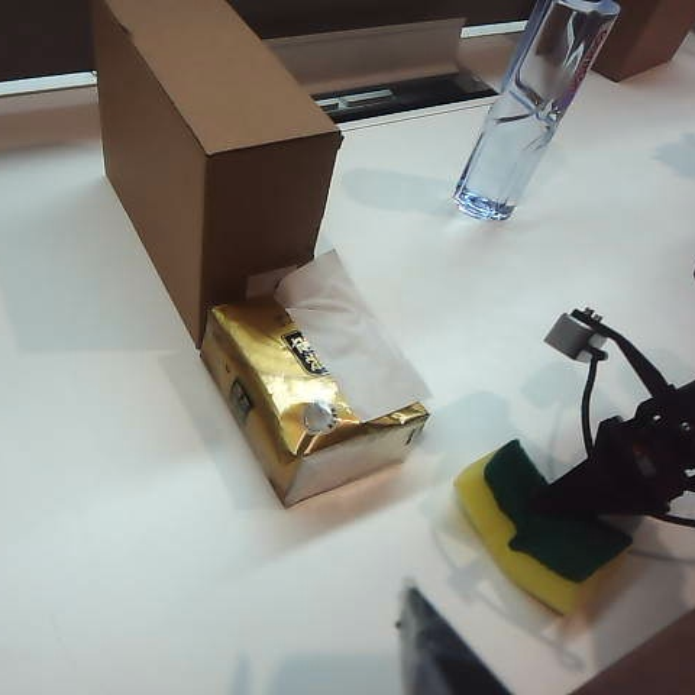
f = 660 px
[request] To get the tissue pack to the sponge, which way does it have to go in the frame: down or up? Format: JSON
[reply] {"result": "down"}
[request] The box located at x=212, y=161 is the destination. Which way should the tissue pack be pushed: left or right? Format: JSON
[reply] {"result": "left"}
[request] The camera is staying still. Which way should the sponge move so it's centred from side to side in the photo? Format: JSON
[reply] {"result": "left"}
